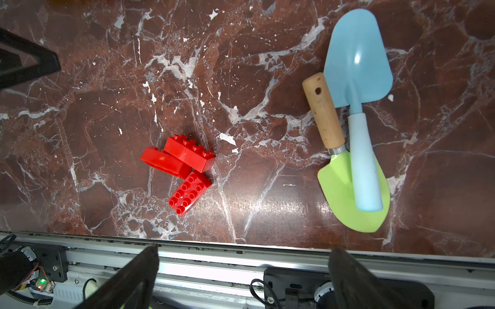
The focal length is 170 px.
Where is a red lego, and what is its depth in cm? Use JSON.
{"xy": [196, 182], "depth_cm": 25.0}
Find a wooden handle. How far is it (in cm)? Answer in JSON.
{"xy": [315, 87], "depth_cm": 18.4}
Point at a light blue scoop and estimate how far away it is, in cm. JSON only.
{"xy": [358, 73], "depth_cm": 19.6}
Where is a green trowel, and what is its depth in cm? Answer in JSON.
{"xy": [336, 174], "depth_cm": 21.5}
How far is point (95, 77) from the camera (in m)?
0.295
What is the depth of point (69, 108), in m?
0.316
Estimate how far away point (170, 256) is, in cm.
29.9
